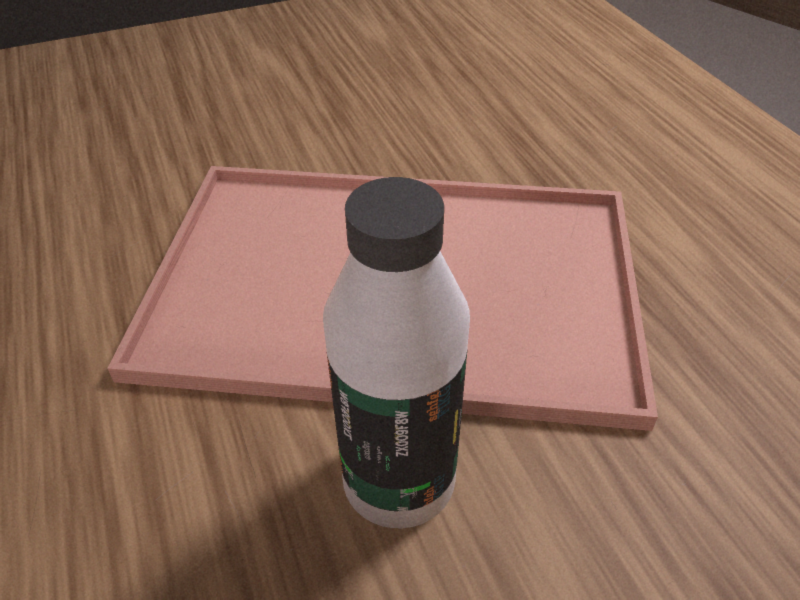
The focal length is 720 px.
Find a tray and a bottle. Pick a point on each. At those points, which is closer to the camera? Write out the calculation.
Tray: at (497, 248), depth ≈ 42.9 cm
Bottle: at (397, 355), depth ≈ 22.9 cm
Comparison: 22.9 < 42.9
Closer: bottle
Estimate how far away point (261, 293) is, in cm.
40.4
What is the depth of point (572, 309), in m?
0.39
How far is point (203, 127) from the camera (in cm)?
53.0
